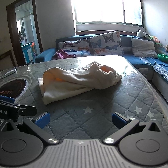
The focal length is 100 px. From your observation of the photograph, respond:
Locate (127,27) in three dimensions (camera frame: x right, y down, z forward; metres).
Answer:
(1.228, -1.620, 2.163)

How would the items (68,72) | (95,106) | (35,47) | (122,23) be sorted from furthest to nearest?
(35,47) → (122,23) → (68,72) → (95,106)

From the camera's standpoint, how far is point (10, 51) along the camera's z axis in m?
1.924

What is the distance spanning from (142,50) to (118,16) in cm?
135.6

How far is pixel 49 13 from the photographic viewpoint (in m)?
1.541

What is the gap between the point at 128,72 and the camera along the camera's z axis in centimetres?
38.1

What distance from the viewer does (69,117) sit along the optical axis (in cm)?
21.9

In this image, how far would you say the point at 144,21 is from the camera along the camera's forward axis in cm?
198.4

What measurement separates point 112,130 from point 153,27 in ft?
9.403

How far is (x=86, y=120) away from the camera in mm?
210

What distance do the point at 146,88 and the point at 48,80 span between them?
34.7cm

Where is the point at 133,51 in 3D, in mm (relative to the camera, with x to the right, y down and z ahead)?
(1020, -677, 1689)

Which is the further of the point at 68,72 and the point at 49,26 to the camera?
the point at 49,26

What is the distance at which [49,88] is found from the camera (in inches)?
10.91

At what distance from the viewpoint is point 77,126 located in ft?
0.646

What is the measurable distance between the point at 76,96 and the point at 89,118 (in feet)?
0.299

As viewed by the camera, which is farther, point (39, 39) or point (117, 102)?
point (39, 39)
